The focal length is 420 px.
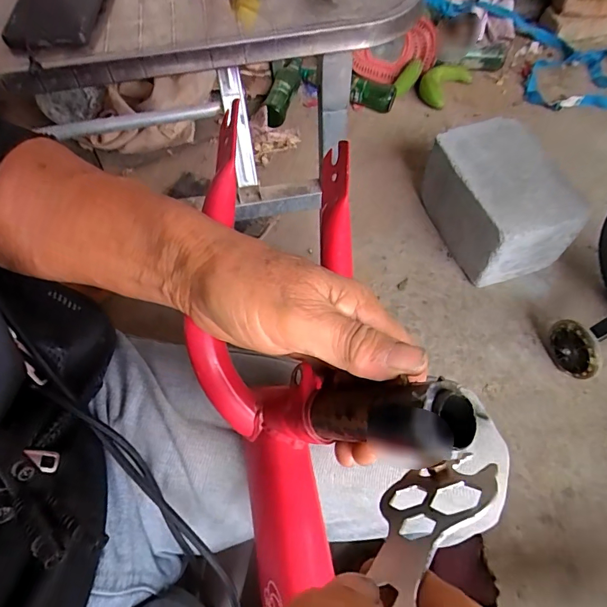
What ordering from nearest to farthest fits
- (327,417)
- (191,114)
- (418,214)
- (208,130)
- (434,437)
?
1. (434,437)
2. (327,417)
3. (191,114)
4. (418,214)
5. (208,130)

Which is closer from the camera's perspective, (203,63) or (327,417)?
(327,417)

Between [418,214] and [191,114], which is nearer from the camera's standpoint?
[191,114]

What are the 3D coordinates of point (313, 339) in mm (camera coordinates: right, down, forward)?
(4, 16, 183)

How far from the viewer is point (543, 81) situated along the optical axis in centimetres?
116.1

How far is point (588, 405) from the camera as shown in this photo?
0.770 meters

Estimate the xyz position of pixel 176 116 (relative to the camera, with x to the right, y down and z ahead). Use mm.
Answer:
(-157, -231, 516)

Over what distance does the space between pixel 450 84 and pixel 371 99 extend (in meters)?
0.201

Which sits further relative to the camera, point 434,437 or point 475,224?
point 475,224

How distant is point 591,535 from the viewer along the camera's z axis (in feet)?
2.198

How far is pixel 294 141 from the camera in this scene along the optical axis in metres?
1.088

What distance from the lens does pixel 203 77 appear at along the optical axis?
96.4cm

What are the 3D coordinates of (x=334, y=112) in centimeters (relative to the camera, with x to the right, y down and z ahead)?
(3.6, -21.8, 47.8)

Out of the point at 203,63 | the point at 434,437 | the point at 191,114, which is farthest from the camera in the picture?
the point at 191,114

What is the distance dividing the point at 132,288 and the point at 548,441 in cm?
77.4

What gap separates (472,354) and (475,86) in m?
0.736

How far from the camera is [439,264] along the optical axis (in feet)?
3.026

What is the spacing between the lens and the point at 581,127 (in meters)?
1.082

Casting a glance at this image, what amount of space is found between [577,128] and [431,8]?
1.584 ft

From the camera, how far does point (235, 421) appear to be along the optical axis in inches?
11.01

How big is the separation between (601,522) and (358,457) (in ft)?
2.310

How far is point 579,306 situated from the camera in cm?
86.0

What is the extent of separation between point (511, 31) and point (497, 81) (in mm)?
183
